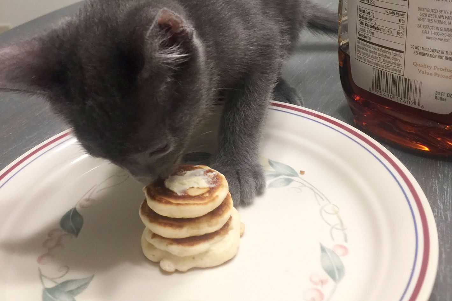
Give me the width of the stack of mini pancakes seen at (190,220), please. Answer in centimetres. About 5.3 cm
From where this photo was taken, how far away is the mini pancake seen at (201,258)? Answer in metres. About 0.290 m
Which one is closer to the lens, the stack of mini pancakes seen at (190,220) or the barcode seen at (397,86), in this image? The stack of mini pancakes
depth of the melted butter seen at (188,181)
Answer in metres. About 0.298 m
